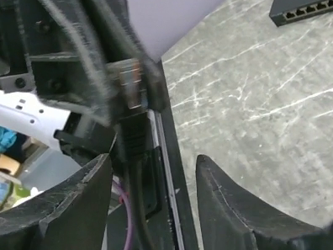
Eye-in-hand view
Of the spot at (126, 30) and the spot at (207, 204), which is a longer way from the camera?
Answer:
It's the spot at (126, 30).
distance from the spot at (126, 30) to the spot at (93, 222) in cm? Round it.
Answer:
roughly 8 cm
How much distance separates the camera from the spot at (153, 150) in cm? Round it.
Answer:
It's 55 cm away.
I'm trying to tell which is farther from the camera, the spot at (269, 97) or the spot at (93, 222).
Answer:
The spot at (269, 97) is further.
